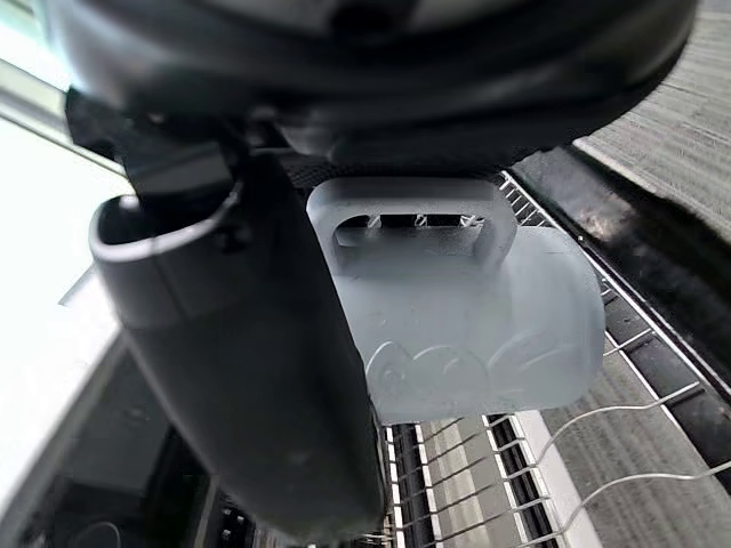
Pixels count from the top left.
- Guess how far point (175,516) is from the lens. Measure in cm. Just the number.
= 26.4
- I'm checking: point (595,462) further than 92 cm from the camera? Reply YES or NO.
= NO.
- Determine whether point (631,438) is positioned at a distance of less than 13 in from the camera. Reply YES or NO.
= NO.
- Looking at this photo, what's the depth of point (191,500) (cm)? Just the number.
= 27.9
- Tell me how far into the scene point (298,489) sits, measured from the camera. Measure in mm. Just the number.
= 68
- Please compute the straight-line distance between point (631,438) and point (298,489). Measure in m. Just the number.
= 0.724
